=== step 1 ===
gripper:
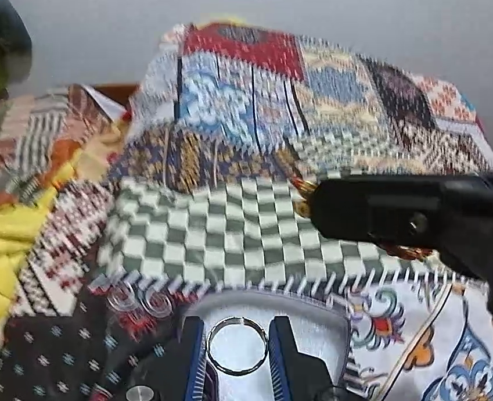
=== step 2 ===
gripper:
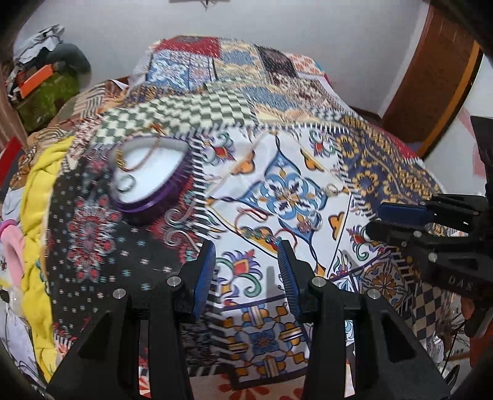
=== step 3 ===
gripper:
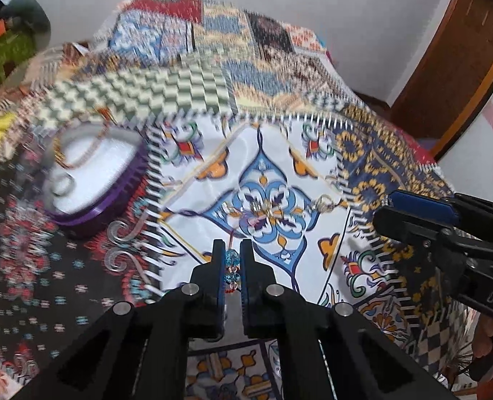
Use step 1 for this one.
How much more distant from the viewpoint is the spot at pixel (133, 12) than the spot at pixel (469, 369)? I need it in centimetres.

roughly 106.0 cm

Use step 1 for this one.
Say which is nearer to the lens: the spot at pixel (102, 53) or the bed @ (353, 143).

the bed @ (353, 143)

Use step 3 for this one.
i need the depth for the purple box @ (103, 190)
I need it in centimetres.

roughly 12.7 cm

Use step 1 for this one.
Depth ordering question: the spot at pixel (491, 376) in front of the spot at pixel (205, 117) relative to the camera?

yes

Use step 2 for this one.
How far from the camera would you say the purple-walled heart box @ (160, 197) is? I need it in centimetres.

roughly 15.9 cm

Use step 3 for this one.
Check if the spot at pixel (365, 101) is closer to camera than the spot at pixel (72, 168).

no

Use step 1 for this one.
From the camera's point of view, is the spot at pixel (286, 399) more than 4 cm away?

yes

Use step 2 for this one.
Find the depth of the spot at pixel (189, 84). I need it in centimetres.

roughly 45.4 cm

